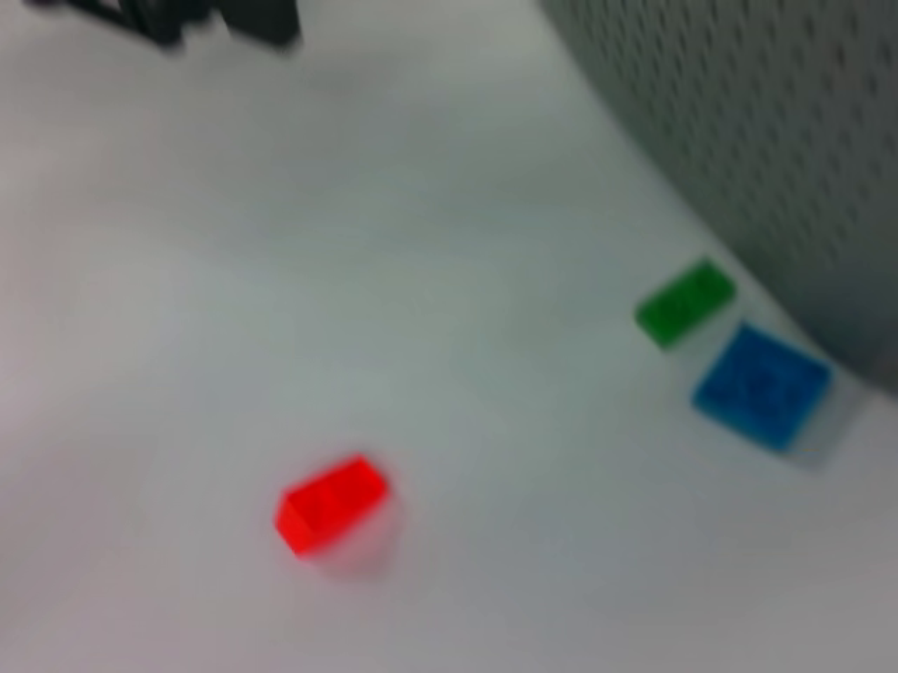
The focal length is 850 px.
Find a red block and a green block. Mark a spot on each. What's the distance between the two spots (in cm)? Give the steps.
Red block: at (326, 505), depth ≈ 26.7 cm
Green block: at (703, 290), depth ≈ 28.9 cm
Offset in the image plane ≈ 14.2 cm
Depth offset = 28.9 − 26.7 = 2.2 cm
Distance = √(offset in the image plane² + depth offset²) = √(14.2² + 2.2²) = 14.4 cm
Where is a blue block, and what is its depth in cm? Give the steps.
Pixel: (765, 386)
Edges: (739, 430), (785, 346)
Apparent size = √((785 − 739)² + (430 − 346)²) = 96 px
Real size ≈ 3.2 cm
Distance from the camera = focal length × real size / apparent size = 850 × 3.2 / 96 = 28.3 cm
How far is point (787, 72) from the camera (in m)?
0.201
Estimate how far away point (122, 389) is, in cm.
31.1
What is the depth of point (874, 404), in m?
0.273
